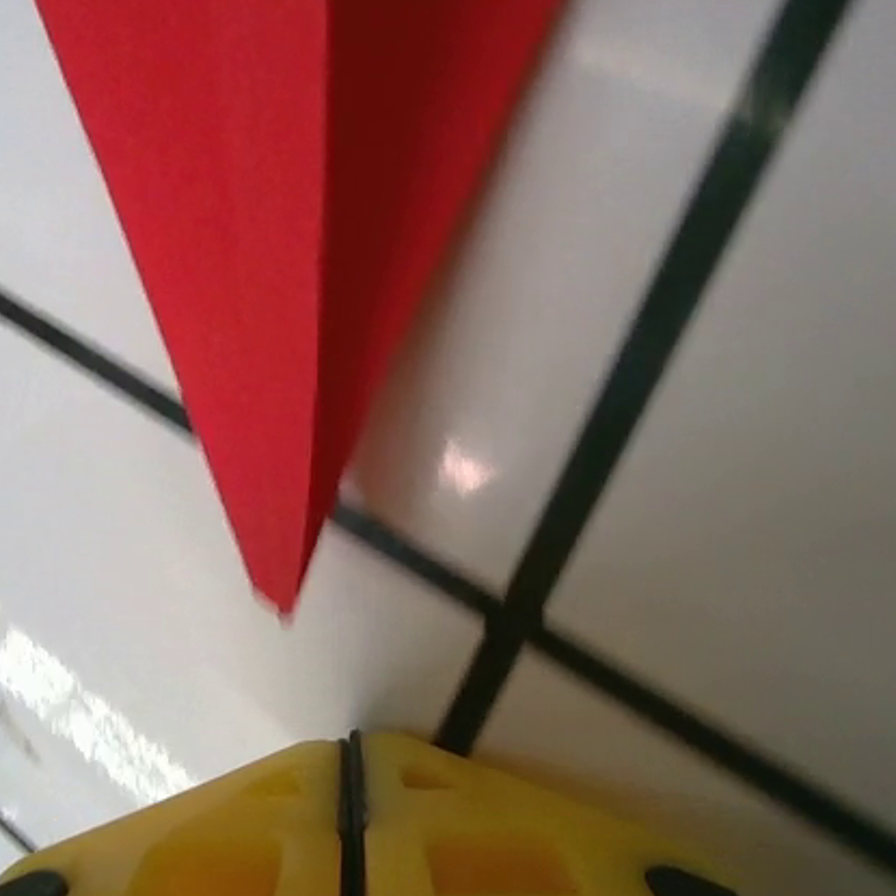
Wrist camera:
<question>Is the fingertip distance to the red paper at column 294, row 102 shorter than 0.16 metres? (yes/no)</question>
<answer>Yes.</answer>
